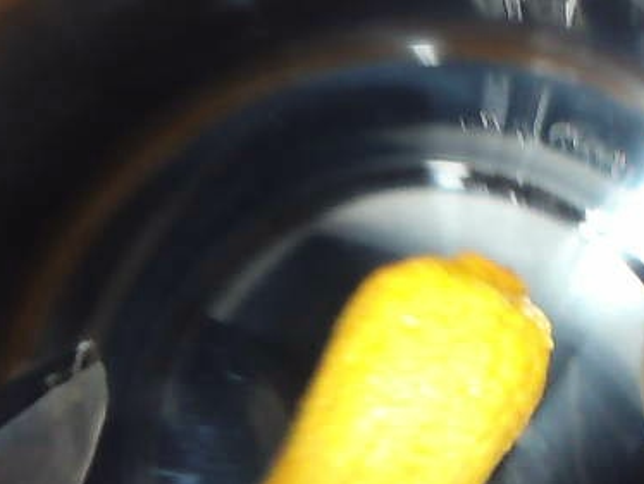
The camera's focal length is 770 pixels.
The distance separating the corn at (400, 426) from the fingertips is 0.013 m.
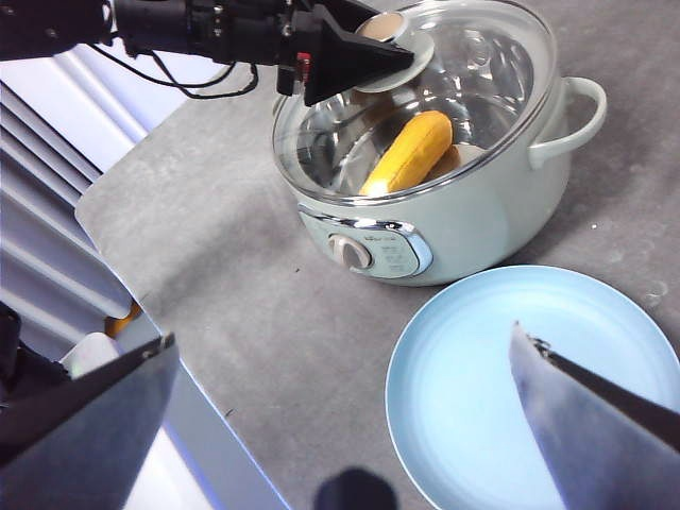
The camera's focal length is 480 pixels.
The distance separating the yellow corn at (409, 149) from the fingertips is 0.327 m.
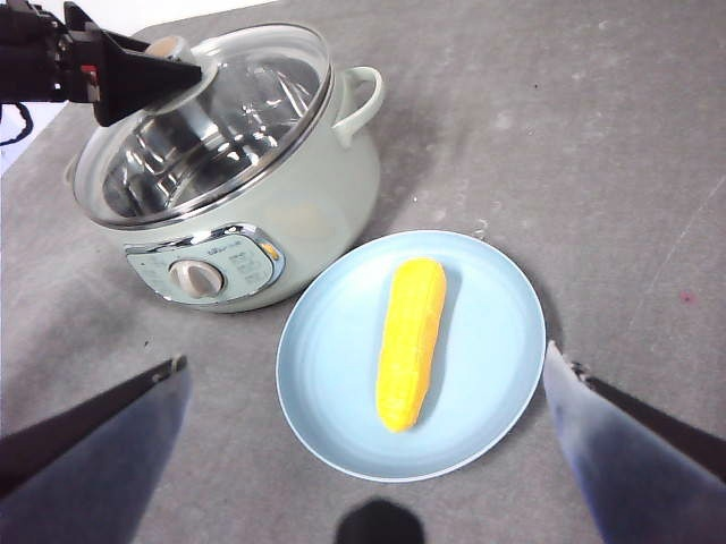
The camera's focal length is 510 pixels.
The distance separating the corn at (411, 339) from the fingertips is 0.218 m.
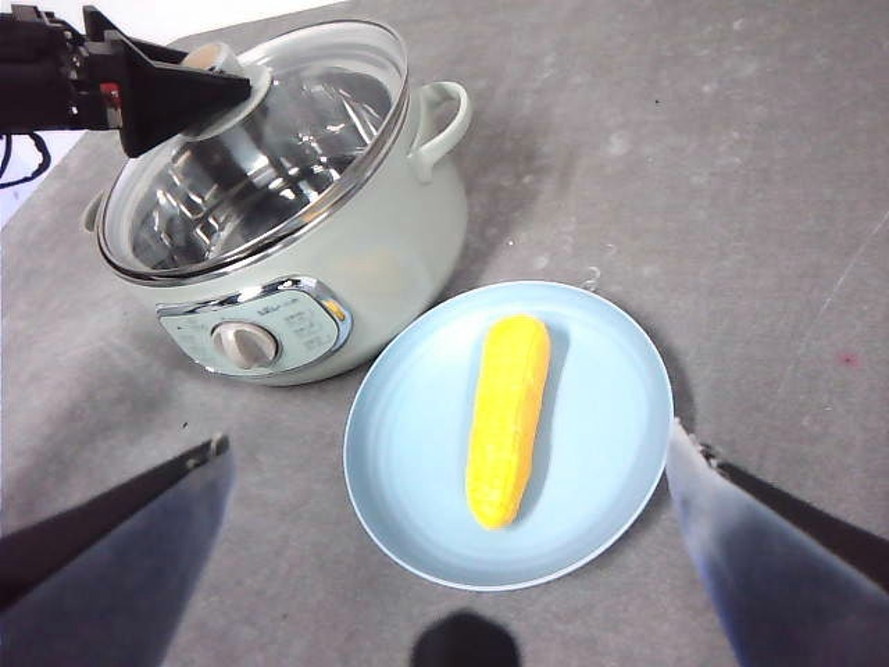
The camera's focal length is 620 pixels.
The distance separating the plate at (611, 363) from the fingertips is 0.269 m.
